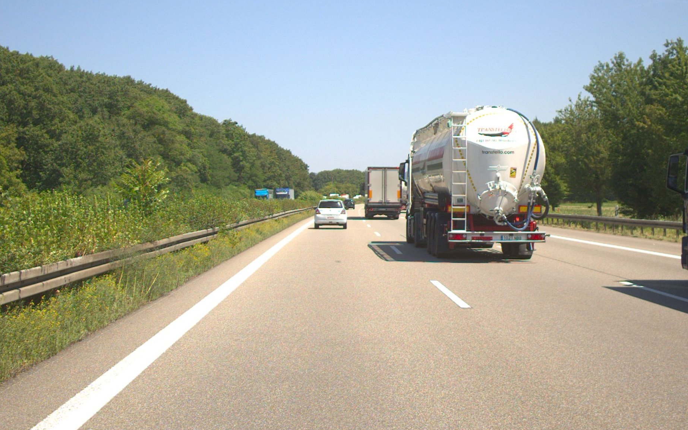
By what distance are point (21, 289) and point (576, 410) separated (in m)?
6.49

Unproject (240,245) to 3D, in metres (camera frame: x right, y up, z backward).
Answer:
(-2.80, -0.82, -34.48)

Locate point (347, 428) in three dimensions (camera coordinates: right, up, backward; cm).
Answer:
(2, -140, -844)

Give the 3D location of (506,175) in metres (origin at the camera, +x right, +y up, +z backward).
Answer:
(3.74, 0.91, -29.43)

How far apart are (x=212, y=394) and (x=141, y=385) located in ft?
2.50

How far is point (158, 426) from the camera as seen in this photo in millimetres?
8476

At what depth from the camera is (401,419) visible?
28.6ft

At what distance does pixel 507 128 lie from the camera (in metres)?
29.5

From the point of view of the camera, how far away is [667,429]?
8.43 meters

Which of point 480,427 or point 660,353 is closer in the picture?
point 480,427

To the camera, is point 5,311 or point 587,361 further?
point 5,311

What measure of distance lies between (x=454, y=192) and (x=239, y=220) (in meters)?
10.6

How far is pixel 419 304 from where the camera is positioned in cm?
1835

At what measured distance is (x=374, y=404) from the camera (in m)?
9.38

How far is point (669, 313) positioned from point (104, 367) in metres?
8.74

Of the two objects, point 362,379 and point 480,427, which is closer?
point 480,427

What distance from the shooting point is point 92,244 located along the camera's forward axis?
1706 cm

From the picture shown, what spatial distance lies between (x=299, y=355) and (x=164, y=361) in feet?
4.47

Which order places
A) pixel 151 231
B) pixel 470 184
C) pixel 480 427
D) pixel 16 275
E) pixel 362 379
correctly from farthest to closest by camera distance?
pixel 470 184 > pixel 151 231 > pixel 16 275 > pixel 362 379 > pixel 480 427

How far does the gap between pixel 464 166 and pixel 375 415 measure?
69.9ft

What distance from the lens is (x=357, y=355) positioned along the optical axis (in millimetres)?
12416

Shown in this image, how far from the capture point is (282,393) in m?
9.90

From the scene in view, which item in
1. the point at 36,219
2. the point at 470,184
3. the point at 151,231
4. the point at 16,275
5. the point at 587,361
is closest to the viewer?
the point at 587,361
